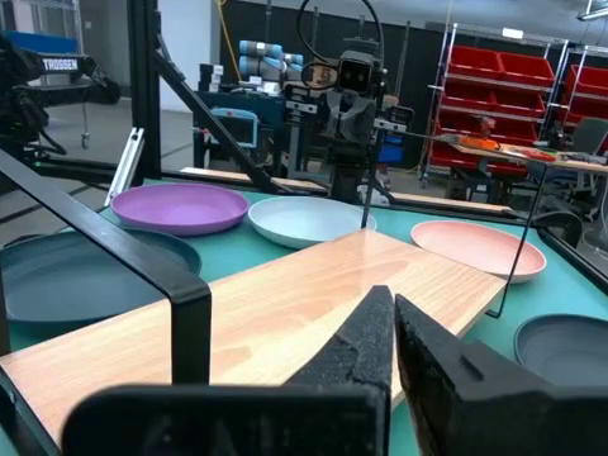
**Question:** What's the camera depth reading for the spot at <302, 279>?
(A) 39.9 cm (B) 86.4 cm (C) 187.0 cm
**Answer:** (A) 39.9 cm

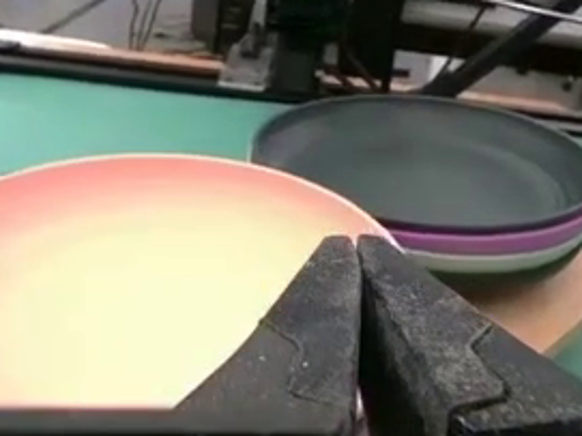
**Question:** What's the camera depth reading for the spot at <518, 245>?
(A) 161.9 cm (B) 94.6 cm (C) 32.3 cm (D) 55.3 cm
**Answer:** (C) 32.3 cm

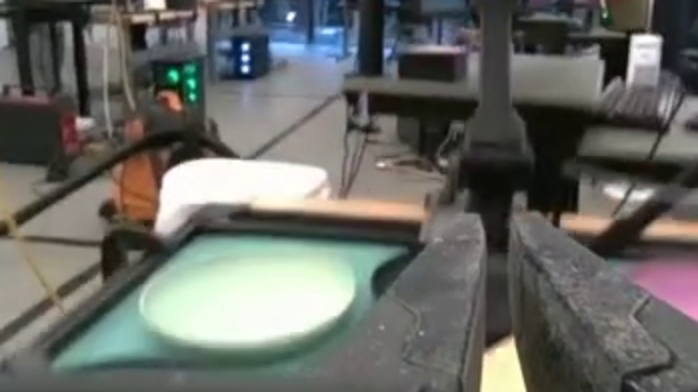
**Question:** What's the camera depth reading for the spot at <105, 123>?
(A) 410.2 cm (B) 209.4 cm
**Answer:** (A) 410.2 cm

